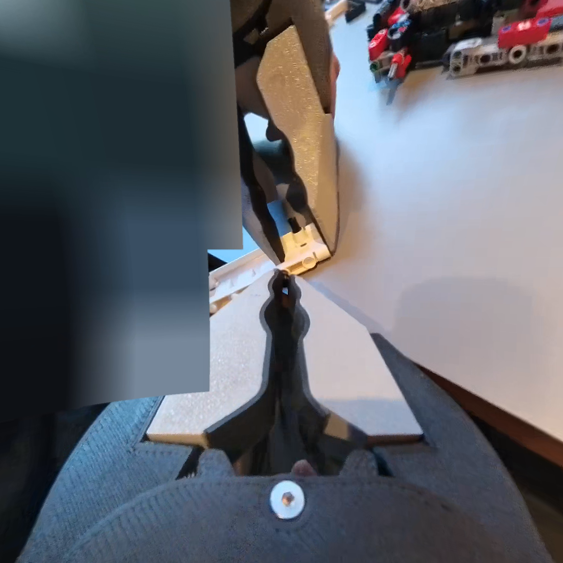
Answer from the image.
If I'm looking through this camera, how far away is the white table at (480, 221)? 13.7 centimeters.
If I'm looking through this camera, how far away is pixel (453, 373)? 10.6 centimeters.
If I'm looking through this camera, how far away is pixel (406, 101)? 21.4 centimeters.
